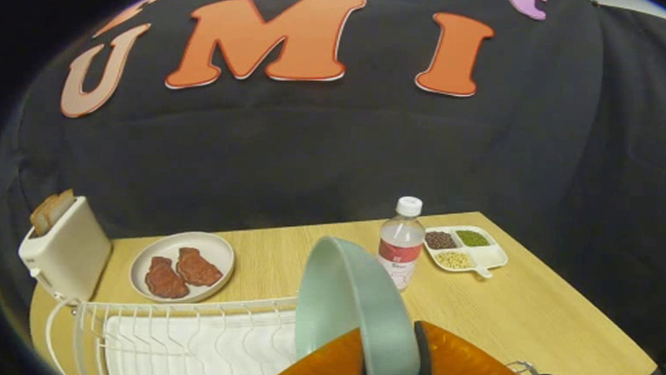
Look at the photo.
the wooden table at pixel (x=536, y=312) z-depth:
34.6 cm
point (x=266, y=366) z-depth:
27.4 cm
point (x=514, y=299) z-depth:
38.1 cm
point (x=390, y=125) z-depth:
61.9 cm
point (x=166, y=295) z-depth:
35.7 cm
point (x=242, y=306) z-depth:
33.4 cm
